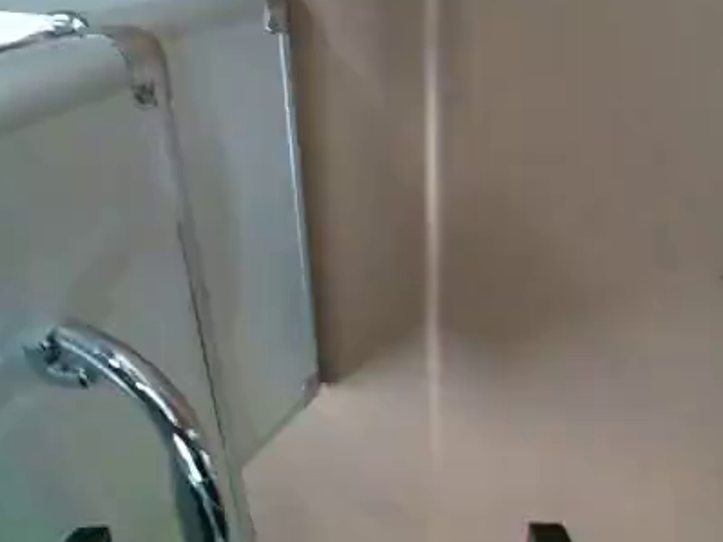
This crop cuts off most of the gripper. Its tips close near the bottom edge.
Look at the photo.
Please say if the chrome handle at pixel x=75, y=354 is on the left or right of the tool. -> Left.
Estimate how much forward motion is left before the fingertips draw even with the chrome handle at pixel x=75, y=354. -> Roughly 5.4 centimeters.
